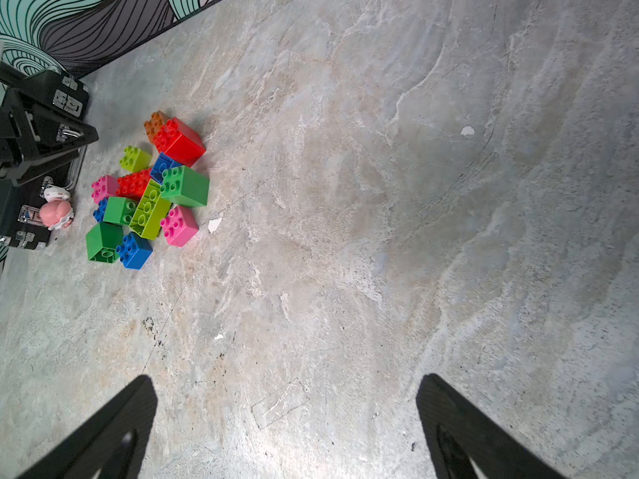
Say whether the arm needs to shift left or right to align with the blue studded brick seen at [134, 250].
Left
Should the end effector go left or right so it's aligned with the long lime brick seen at [148, 209]?
Left
Is the dark green brick seen at [185, 186] positioned less than 5 inches from the arm's fingertips? Write 1 for yes and 0 for no.
0
what depth is the long lime brick seen at [148, 209] at
(Unit: inches) No need to be exact.
14 inches
